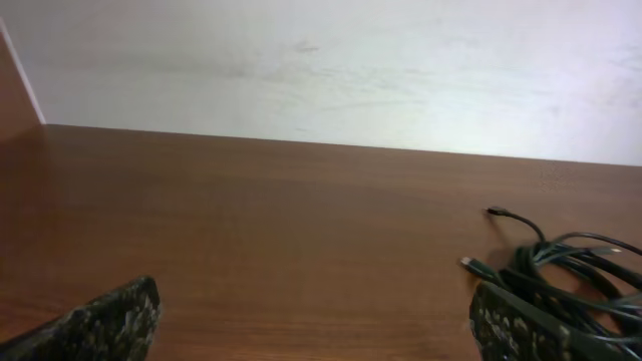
Q: What's the depth to the surface at (196, 296)?
(A) 1.191 m
(B) 0.603 m
(C) 0.155 m
(D) 0.305 m
A: D
Q: What distance separates the surface at (224, 330) from the camera?
(A) 1.093 m
(B) 0.549 m
(C) 0.276 m
(D) 0.138 m
A: C
Q: Which has more distance from the camera: the surface at (404, 273) or the surface at (274, 28)?
(A) the surface at (274, 28)
(B) the surface at (404, 273)
A: A
Q: Say the depth of the surface at (125, 89).
(A) 0.411 m
(B) 0.604 m
A: B
Q: The surface at (412, 126) — depth?
(A) 0.612 m
(B) 4.062 m
(C) 2.161 m
(D) 1.150 m
A: A
Q: camera to the surface at (621, 60) distance pls
(A) 0.535 m
(B) 1.032 m
A: A
Q: distance the surface at (196, 296) and the surface at (125, 89)
(A) 1.040 m
(B) 2.259 m
(C) 4.906 m
(D) 0.479 m
A: D
